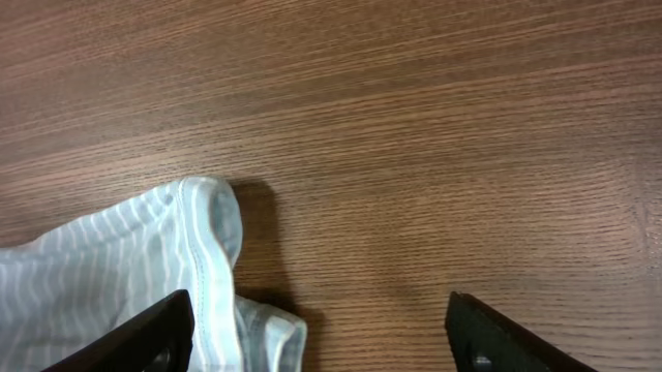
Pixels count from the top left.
The striped fabric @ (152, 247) has a depth from the camera of 0.183 m.
The arm's lateral step to align the jaws with the striped fabric is 0.097 m left.
